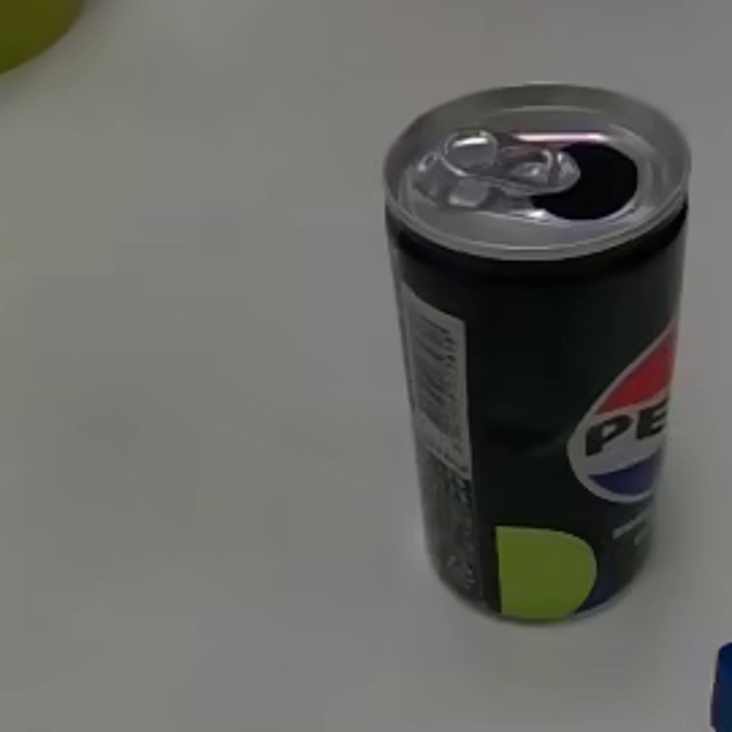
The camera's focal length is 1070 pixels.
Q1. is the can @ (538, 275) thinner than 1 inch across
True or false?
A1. false

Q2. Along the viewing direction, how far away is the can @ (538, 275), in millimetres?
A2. 171 millimetres

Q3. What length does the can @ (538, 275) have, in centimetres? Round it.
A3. 11 centimetres

